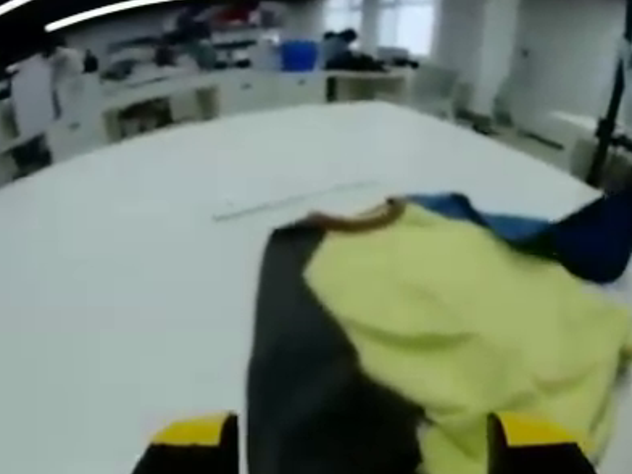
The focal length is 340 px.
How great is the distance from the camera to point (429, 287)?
11.90 inches

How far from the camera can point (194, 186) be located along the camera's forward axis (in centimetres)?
52.2

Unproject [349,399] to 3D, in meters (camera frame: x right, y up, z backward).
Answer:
(0.018, -0.095, -0.186)

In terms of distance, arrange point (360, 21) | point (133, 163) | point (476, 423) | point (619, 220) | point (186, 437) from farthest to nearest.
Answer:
1. point (360, 21)
2. point (133, 163)
3. point (619, 220)
4. point (476, 423)
5. point (186, 437)

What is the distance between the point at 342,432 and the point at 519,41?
5.313 m

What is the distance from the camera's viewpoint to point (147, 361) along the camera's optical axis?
238mm

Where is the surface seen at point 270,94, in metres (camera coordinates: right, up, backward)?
(-0.336, 0.986, -2.218)

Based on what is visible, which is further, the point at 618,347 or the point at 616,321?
the point at 616,321

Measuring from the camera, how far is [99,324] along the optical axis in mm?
270

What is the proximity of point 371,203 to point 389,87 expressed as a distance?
8.585 ft

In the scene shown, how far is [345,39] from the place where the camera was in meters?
3.525

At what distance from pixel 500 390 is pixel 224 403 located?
7.12 inches

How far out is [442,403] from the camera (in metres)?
0.188

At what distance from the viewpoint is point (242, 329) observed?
0.269m

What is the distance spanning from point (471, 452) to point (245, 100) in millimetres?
2331

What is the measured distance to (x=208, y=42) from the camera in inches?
191.77

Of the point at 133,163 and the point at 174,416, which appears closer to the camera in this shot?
the point at 174,416

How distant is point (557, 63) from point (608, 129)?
4.102m

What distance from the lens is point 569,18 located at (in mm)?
2890

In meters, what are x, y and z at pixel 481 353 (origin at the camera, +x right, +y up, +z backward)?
(0.116, -0.082, -0.212)

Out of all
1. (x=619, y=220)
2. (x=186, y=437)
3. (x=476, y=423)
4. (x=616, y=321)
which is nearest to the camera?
(x=186, y=437)

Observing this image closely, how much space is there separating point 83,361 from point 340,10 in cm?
645.4

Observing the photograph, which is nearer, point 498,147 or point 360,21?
point 498,147
